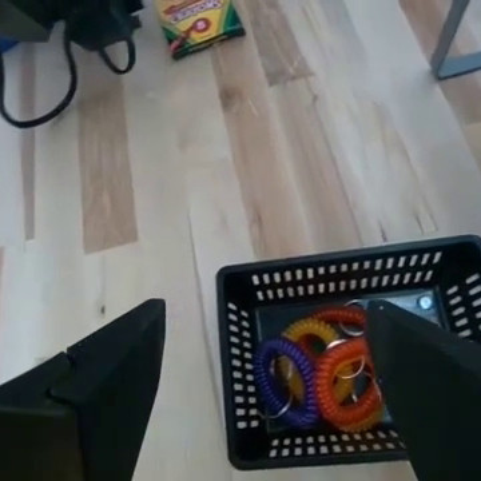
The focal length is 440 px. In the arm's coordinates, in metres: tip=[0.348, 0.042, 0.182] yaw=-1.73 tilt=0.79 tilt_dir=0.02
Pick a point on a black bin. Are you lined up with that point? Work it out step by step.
Black bin: at (275, 289)
Going straight down, the gripper lands at: (294, 386)
Error right in the picture ≈ -0.009 m
Error up in the picture ≈ 0.061 m
Picture right, in the arm's axes = (cos(yaw), sin(yaw)) = (cos(-1.73), sin(-1.73)) = (-0.159, -0.987)
Picture up, in the arm's axes = (-sin(yaw), cos(yaw)) = (0.987, -0.159)
Move = error right × picture right + error up × picture up = -0.009 × (-0.159, -0.987) + 0.061 × (0.987, -0.159) = (0.062, -0.001) m
Goal = tip + move = (0.348, 0.042) + (0.062, -0.001) = (0.410, 0.041) m
Distance to move = √(0.062² + (-0.001)²) = 0.062 m
Lined up (within 0.02 m)? 0.062 ≥ 0.02, so no
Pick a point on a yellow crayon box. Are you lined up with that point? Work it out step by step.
Yellow crayon box: at (199, 22)
Going straight down, the gripper lands at: (294, 386)
Error right in the picture ≈ -0.067 m
Error up in the picture ≈ 0.329 m
Picture right, in the arm's axes = (cos(yaw), sin(yaw)) = (cos(-1.73), sin(-1.73)) = (-0.159, -0.987)
Picture up, in the arm's axes = (-sin(yaw), cos(yaw)) = (0.987, -0.159)
Move = error right × picture right + error up × picture up = -0.067 × (-0.159, -0.987) + 0.329 × (0.987, -0.159) = (0.335, 0.014) m
Goal = tip + move = (0.348, 0.042) + (0.335, 0.014) = (0.683, 0.056) m
Distance to move = √(0.335² + 0.014²) = 0.335 m
Lined up (within 0.02 m)? 0.335 ≥ 0.02, so no
